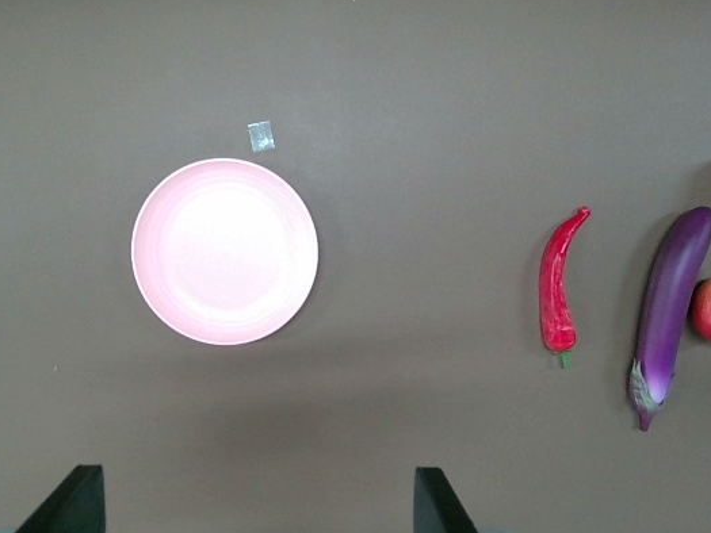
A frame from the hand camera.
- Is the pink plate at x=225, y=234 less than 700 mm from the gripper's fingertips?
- yes
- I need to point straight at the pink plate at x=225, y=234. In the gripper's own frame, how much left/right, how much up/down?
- left by 64 mm and up by 76 mm
